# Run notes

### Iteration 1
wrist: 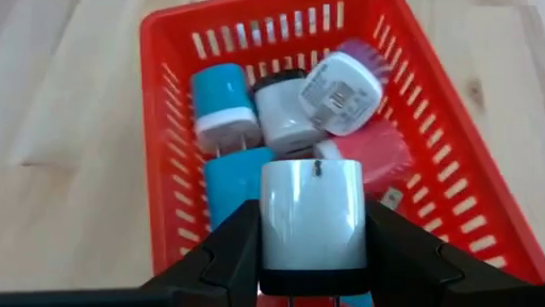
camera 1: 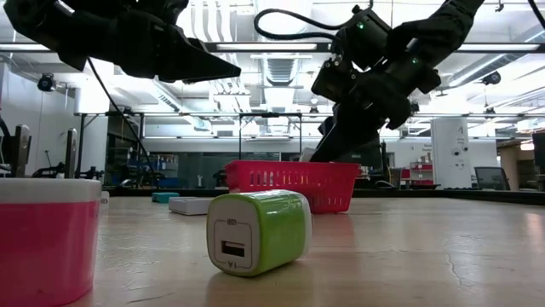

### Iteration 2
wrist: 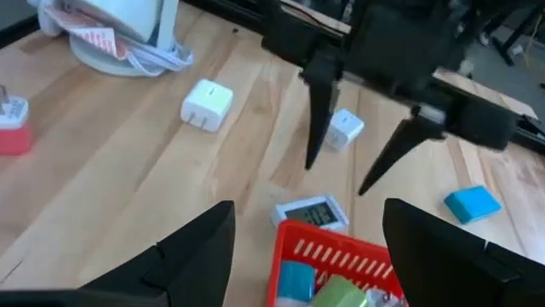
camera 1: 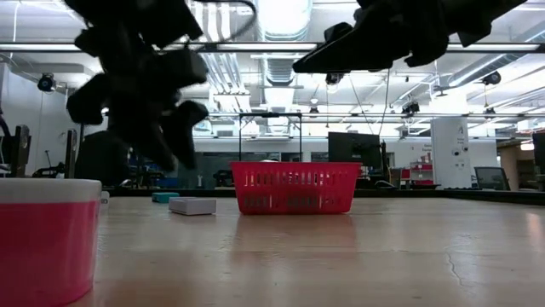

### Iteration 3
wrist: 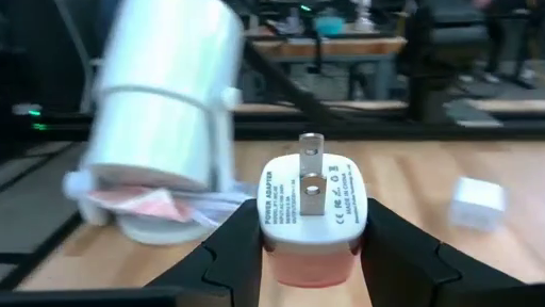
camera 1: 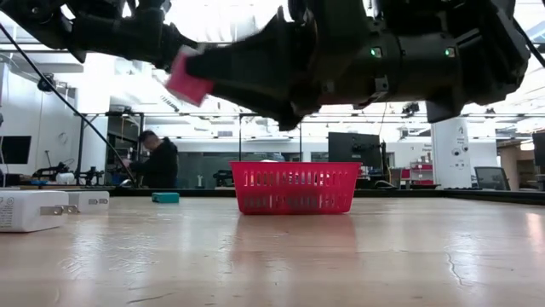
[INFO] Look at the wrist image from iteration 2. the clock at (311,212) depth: 302 mm
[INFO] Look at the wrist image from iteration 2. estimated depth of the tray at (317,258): 247 mm
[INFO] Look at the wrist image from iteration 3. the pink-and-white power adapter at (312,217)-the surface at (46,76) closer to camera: the pink-and-white power adapter at (312,217)
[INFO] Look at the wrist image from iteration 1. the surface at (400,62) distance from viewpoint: 146 mm
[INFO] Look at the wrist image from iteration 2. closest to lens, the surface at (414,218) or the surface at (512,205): the surface at (414,218)
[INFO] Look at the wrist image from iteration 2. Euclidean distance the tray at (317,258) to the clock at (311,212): 60 mm
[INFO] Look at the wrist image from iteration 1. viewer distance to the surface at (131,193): 182 mm
